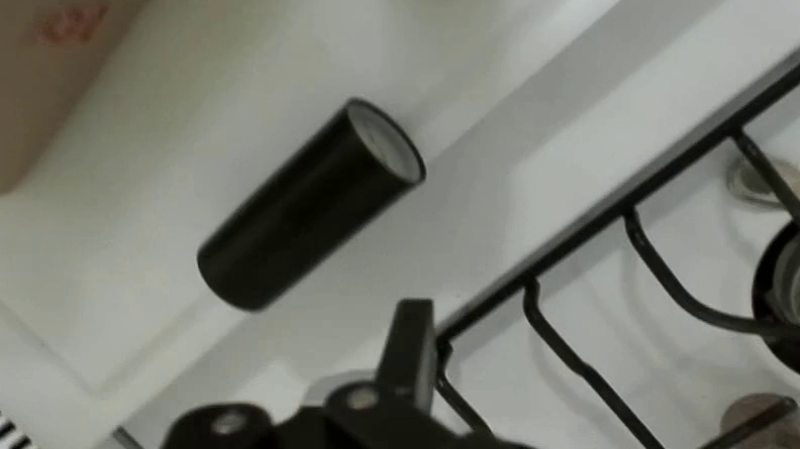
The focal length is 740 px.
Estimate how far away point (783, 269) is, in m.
0.348
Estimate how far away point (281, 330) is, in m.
0.379
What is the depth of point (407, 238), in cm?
35.3
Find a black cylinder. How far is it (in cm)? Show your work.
Pixel: (357, 167)
Endpoints: (221, 298), (399, 127)
Apparent size = sqrt((399 - 221)^2 + (298 - 127)^2) = 247 px
Real size ≈ 9.8 cm
Depth = focal length * real size / apparent size = 740 * 9.8 / 247 = 29.4 cm
